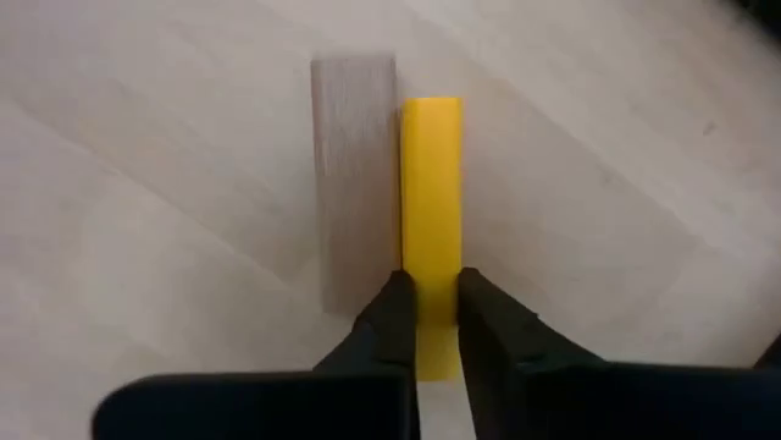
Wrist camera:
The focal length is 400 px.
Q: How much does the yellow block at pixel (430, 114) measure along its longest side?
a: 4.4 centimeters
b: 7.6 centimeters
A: b
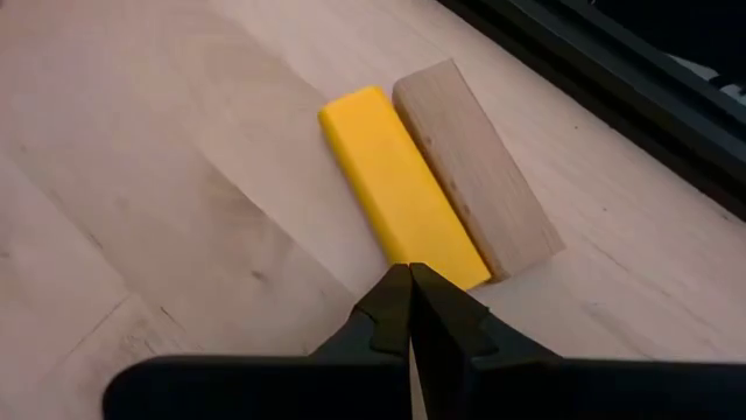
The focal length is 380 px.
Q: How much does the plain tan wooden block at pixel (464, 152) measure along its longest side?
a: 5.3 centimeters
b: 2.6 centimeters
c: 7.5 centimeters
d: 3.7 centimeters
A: c
